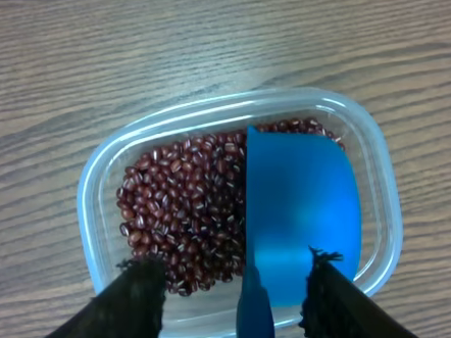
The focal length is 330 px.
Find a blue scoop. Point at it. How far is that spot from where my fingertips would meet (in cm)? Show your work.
Where the fingertips would meet: pixel (239, 274), depth: about 9.5 cm
Blue scoop: pixel (302, 211), depth: about 13.2 cm
Forward = object depth - fingertip depth = 13.2 - 9.5 = 3.7 cm
Right of the fingertips: about 2.5 cm
Down from the fingertips: about -1.1 cm
Distance = sqrt(forward^2 + right^2 + down^2) = sqrt(3.7^2 + 2.5^2 + (-1.1)^2) = 4.6 cm
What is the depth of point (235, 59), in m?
0.238
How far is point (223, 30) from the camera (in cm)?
23.7
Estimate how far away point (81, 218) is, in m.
0.161
